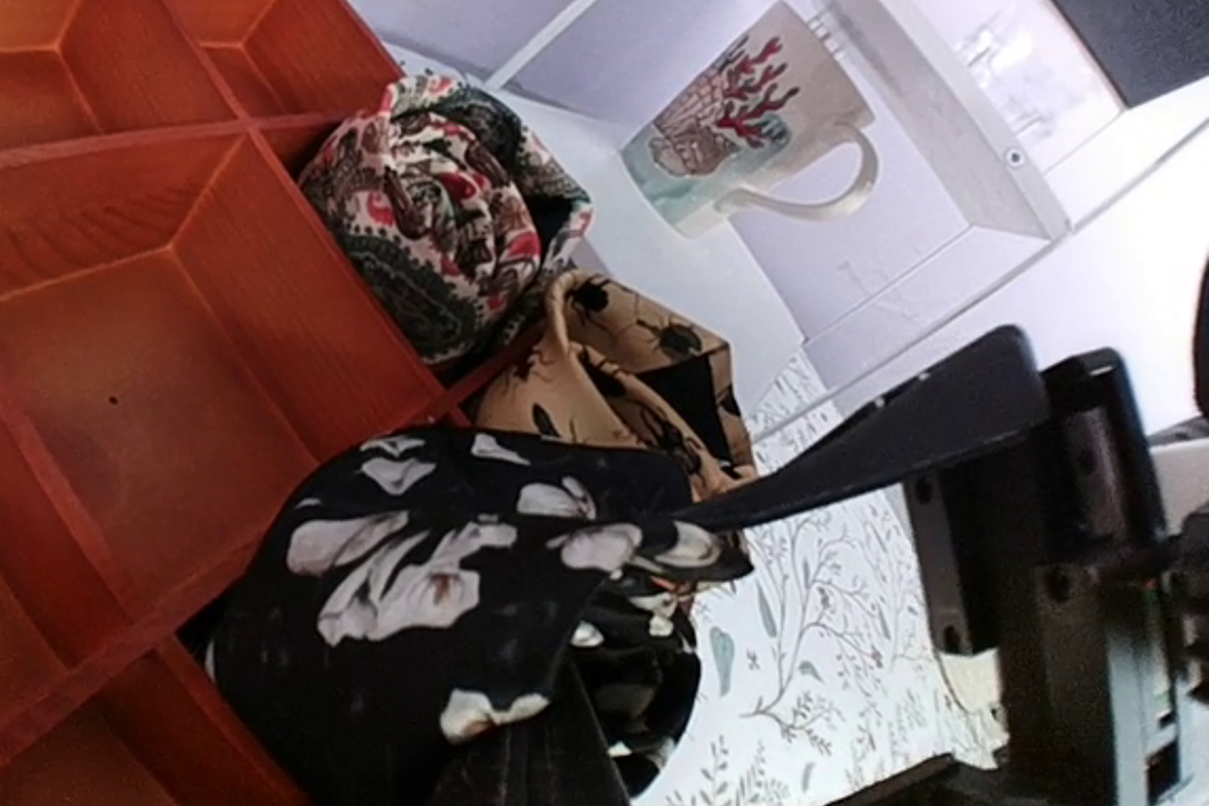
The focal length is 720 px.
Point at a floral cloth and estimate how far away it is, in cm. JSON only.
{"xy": [437, 190], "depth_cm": 21.2}
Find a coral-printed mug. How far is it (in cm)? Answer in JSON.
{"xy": [775, 102], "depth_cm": 37.0}
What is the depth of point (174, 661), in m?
0.084
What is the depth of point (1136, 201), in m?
0.537
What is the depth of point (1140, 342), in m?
0.538
